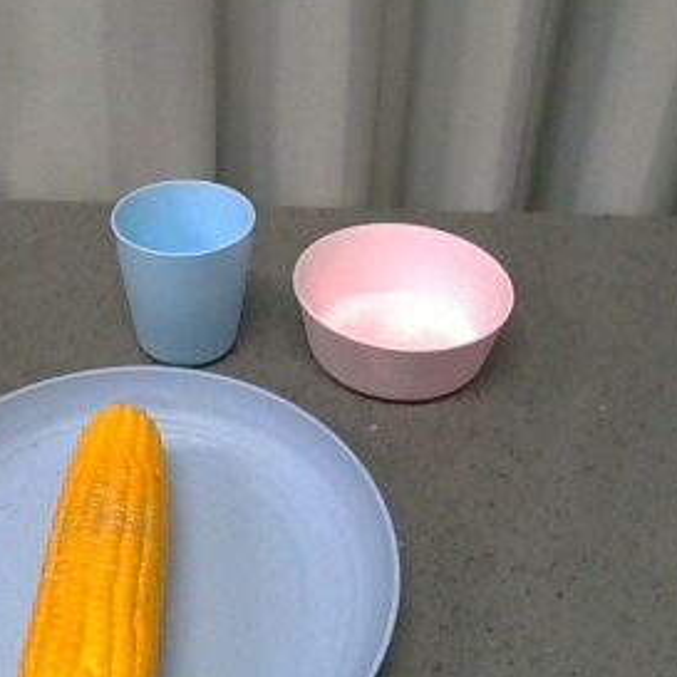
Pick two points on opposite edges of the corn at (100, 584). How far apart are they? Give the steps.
True span ≈ 4.6 cm
Endpoints: (41, 579), (162, 591)
Apparent span = √((162 − 41)² + (591 − 579)²) = 122 px
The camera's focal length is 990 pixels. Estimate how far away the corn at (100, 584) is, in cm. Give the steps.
Distance = focal length × true span ÷ apparent span = 990 × 4.6 ÷ 122 = 37.3 cm
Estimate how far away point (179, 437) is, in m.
0.494
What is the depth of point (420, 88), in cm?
69.4
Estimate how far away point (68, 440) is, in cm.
48.9
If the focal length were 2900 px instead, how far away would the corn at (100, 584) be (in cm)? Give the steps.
Distance = focal length × true span ÷ apparent span = 2900 × 4.6 ÷ 122 = 109.3 cm
